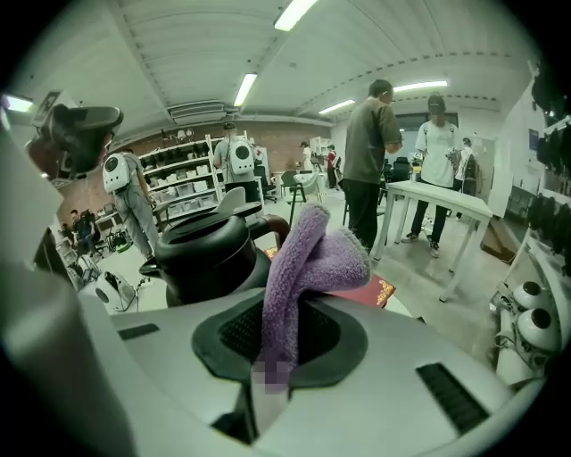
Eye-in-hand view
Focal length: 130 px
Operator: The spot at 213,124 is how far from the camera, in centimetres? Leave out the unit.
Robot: 311.7
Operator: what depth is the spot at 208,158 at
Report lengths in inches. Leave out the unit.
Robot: 117.6
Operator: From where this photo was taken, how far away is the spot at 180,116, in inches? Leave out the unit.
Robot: 87.2
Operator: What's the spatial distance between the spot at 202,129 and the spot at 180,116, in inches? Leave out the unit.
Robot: 33.7
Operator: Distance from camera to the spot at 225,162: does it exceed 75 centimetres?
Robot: yes
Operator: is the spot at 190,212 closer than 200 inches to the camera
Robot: yes
